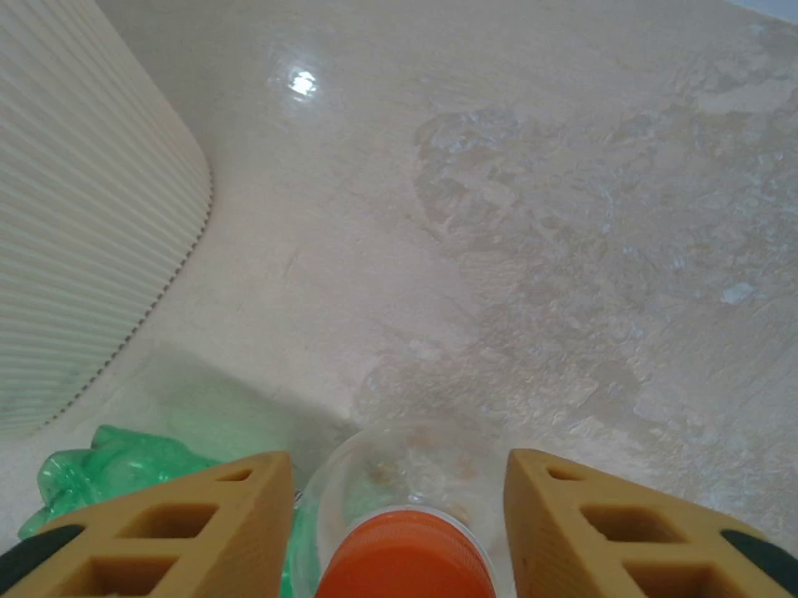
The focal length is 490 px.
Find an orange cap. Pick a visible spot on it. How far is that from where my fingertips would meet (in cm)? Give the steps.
Where the fingertips would meet: pixel (399, 473), depth ≈ 9.4 cm
Orange cap: pixel (403, 553), depth ≈ 7.3 cm
Forward = object depth − fingertip depth = 7.3 − 9.4 = -2.1 cm
Right of the fingertips ≈ 0.0 cm
Down from the fingertips ≈ 0.5 cm
Distance = √(forward² + right² + down²) = √((-2.1)² + 0.0² + 0.5²) = 2.2 cm
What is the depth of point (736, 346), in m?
0.229
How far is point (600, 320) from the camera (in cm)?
23.6
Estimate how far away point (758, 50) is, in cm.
26.3
